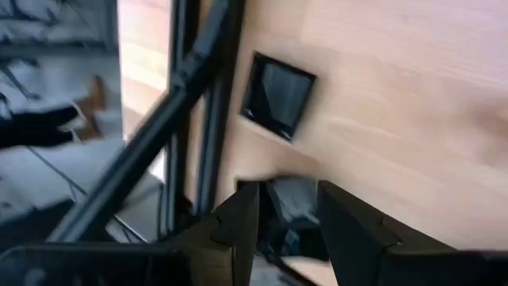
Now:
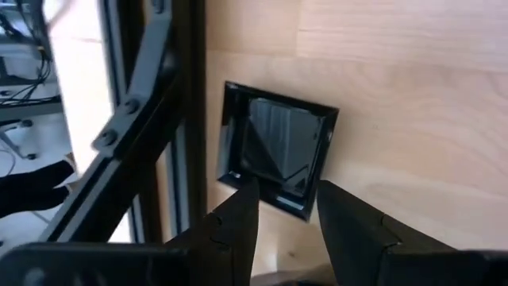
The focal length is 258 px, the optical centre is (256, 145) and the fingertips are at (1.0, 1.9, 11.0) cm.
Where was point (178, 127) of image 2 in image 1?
[218, 76]
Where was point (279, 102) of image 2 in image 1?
[283, 67]
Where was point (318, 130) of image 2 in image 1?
[303, 87]
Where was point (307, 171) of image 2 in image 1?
[294, 112]
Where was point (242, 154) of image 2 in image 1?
[256, 98]
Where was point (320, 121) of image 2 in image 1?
[305, 82]
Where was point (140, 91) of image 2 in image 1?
[202, 50]
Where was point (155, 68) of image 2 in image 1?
[212, 38]
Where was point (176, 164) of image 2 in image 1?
[212, 101]
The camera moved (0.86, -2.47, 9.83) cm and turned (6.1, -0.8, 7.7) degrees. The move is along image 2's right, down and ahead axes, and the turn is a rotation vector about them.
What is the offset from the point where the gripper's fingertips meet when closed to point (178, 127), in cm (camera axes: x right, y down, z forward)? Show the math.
Match in image 1: (218, 76)
Lens distortion: small
With the camera's turn undone = (218, 76) rotated by (-6.1, 0.8, -7.7) degrees = (216, 110)
Parallax in x = 216 - 178 = 38 px
Pixels from centre = 216 - 256 = -40 px
Depth = (focal length · move right - pixels from centre · move ahead) / parallax = (258 · 0.86 - (-40) · 9.83) / 38 = (221.88 - (-393.2)) / 38 = 615.08 / 38 = 16.2 cm
Right of the camera = (x - centre x) · depth / focal length = (178 - 256) · 16.2 / 258 = -4.9 cm
Down from the camera = (y - centre y) · depth / focal length = (127 - 145) · 16.2 / 258 = -1.1 cm
From the fingertips = (right, down, depth) - fingertips = (-4.9, -1.1, 16.2) - (1.0, 1.9, 11.0) = (-5.9, -3.0, 5.2) cm
Between the fingers? no
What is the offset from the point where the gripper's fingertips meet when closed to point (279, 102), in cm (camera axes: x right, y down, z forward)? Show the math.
Match in image 1: (283, 67)
Lens distortion: small
With the camera's turn undone = (283, 67) rotated by (-6.1, 0.8, -7.7) degrees = (277, 93)
Parallax in y = 93 - 102 = -9 px, too small to triangulate
Estimated depth ≈ 13.8 cm
Right of the camera = (x - centre x) · depth / focal length = (279 - 256) · 13.8 / 258 = 1.2 cm
Down from the camera = (y - centre y) · depth / focal length = (102 - 145) · 13.8 / 258 = -2.3 cm
From the fingertips = (right, down, depth) - fingertips = (1.2, -2.3, 13.8) - (1.0, 1.9, 11.0) = (0.2, -4.2, 2.8) cm
Between the fingers? no
